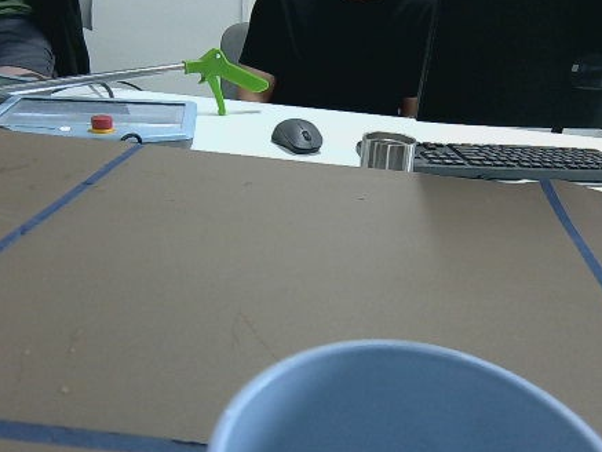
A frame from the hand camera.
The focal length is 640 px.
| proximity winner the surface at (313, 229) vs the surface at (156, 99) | surface at (313, 229) |
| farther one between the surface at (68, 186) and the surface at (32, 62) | surface at (32, 62) |
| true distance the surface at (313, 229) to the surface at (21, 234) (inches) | 7.9 |
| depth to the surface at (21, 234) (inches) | 17.5 |
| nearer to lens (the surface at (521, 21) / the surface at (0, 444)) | surface at (0, 444) |
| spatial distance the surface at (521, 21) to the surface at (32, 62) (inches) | 49.2 |
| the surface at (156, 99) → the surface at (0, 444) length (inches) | 36.3 |
